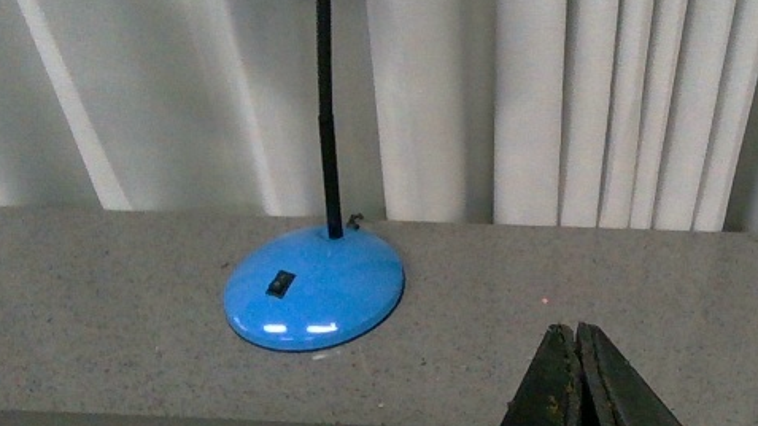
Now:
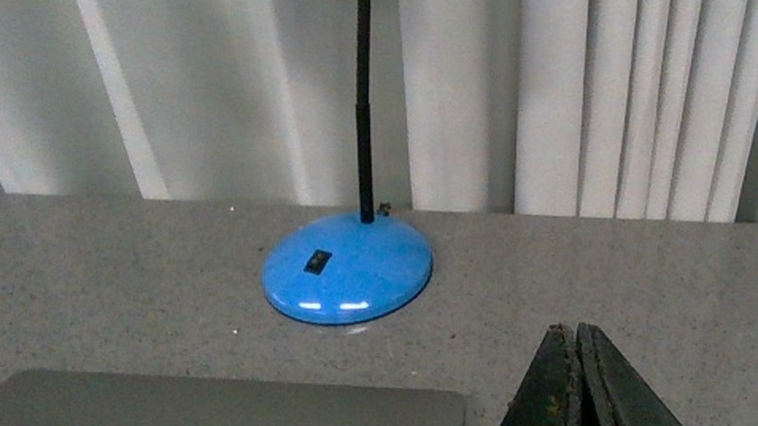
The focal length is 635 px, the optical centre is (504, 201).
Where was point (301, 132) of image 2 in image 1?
[265, 141]
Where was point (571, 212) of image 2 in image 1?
[551, 222]
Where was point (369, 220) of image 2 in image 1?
[337, 235]
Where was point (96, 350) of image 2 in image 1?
[43, 382]
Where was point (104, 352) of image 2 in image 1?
[51, 384]
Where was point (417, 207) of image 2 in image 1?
[391, 217]
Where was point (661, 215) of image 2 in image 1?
[646, 224]
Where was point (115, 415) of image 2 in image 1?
out of view
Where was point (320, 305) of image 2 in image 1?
[284, 329]
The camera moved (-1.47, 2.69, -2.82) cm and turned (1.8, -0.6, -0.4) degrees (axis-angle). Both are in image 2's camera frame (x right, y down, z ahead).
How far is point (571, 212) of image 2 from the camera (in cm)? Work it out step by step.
Same point in image 1: (551, 222)
Lens distortion: small
With the camera's turn undone = (551, 222) rotated by (-1.8, 0.6, 0.4) degrees = (558, 242)
Shift in y = 242 - 212 = 30 px
Pixels from centre = 242 - 201 = 41 px
Depth = (focal length * move down - pixels from centre * move ahead) / shift = (635 * 2.69 - 41 * (-2.82)) / 30 = (1708.15 - (-115.62)) / 30 = 1823.77 / 30 = 60.8 cm
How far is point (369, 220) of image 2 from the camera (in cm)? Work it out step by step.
Same point in image 1: (337, 235)
Lens distortion: small
With the camera's turn undone = (337, 235) rotated by (-1.8, 0.6, 0.4) degrees = (343, 254)
Shift in y = 254 - 220 = 34 px
Pixels from centre = 254 - 201 = 53 px
Depth = (focal length * move down - pixels from centre * move ahead) / shift = (635 * 2.69 - 53 * (-2.82)) / 34 = (1708.15 - (-149.46)) / 34 = 1857.61 / 34 = 54.6 cm
